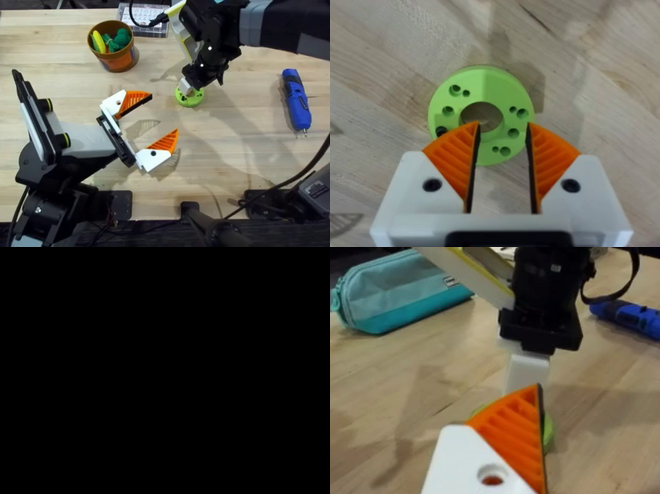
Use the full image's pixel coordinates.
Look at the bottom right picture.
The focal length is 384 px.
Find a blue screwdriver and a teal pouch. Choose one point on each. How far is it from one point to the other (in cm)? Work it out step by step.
Blue screwdriver: at (655, 325), depth ≈ 57.5 cm
Teal pouch: at (397, 289), depth ≈ 56.8 cm
Difference across the image ≈ 38.8 cm
Depth difference = 57.5 − 56.8 = 0.7 cm
Straight-line distance = √(difference across the image² + depth difference²) = √(38.8² + 0.7²) = 38.8 cm
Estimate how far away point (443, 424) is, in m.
0.418
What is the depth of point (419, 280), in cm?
59.2
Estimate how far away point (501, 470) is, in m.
0.109
